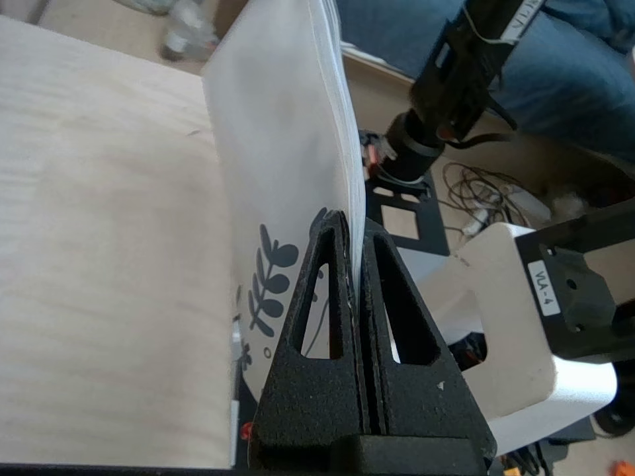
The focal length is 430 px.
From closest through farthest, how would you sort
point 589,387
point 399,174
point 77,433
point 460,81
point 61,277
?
1. point 77,433
2. point 61,277
3. point 589,387
4. point 460,81
5. point 399,174

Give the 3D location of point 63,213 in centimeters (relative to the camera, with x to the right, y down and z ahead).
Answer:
(-15.7, -1.5, 26.1)

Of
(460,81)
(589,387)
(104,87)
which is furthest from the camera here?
(460,81)

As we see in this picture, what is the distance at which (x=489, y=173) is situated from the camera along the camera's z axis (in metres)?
1.90

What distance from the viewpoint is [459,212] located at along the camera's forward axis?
167.1 cm

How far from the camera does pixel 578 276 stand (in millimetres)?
298

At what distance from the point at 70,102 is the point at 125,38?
1.38 metres

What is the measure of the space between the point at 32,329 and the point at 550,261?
32.5 cm

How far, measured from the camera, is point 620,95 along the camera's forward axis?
1468 millimetres

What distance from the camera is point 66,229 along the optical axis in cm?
25.7

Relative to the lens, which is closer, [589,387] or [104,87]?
[589,387]

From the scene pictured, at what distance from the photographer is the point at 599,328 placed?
26.6 cm

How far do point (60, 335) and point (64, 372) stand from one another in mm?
20

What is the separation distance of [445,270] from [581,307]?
0.407 ft

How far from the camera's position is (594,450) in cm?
130.9

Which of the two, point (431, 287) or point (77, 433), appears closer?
point (77, 433)

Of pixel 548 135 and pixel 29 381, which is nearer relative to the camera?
pixel 29 381

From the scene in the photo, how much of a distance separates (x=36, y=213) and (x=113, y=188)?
0.157 feet

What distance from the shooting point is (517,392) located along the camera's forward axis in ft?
0.96

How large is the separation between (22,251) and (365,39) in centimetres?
129.6

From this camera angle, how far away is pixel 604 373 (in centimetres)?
28.3

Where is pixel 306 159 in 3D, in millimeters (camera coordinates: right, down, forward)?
(-4, -27, 150)

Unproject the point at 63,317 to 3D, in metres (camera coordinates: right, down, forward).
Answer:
(-0.139, 0.043, 0.230)
